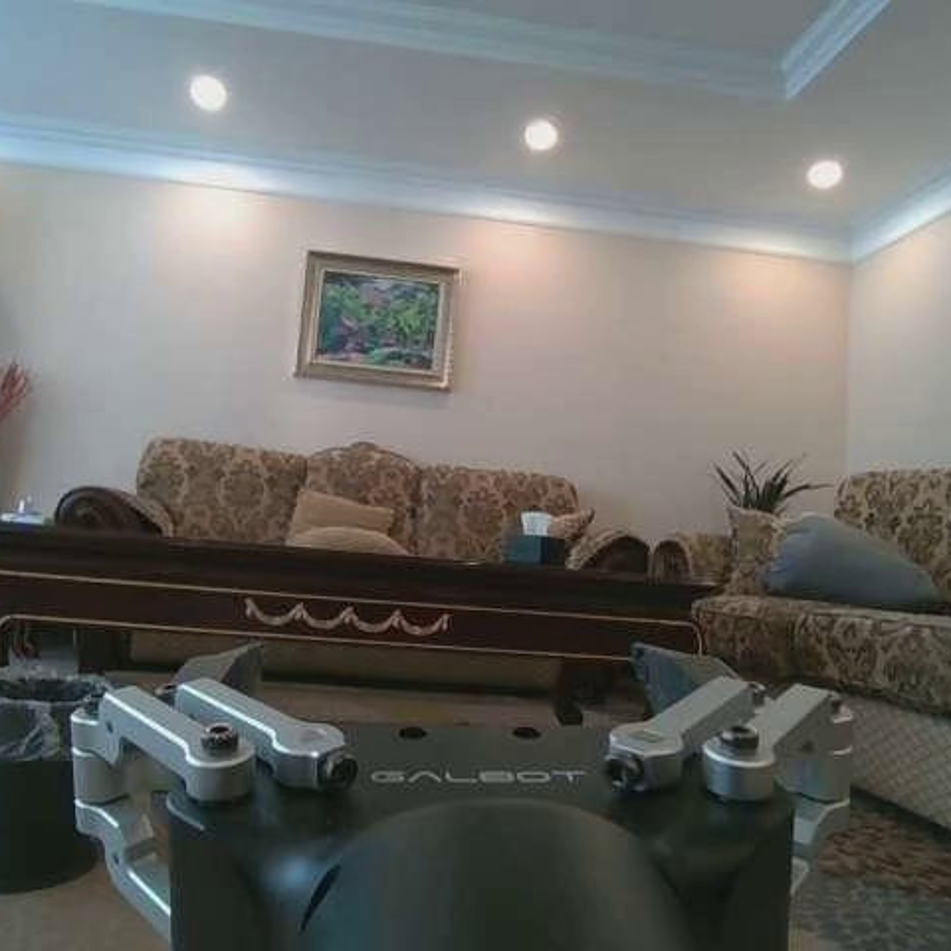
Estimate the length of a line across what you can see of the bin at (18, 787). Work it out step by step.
Real size ~ 34.8 cm
Edge pixels: (11, 893), (27, 667)
Apparent size = sqrt((27 - 11)**2 + (893 - 667)**2) = 227 px
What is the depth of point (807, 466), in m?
4.170
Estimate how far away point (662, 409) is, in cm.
412.1
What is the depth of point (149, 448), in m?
3.556
